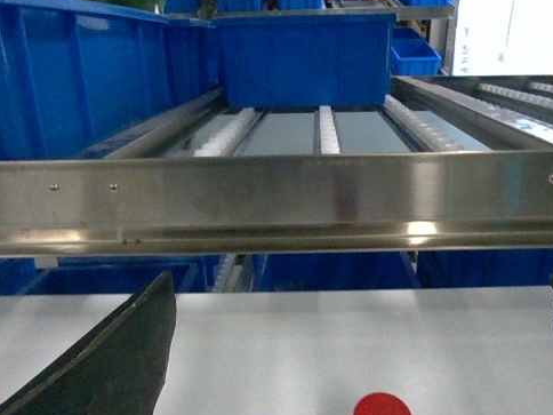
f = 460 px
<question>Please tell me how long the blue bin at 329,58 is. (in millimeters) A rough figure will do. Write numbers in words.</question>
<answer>three hundred seventeen millimetres</answer>
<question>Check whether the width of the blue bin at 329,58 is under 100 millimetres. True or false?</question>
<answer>false</answer>
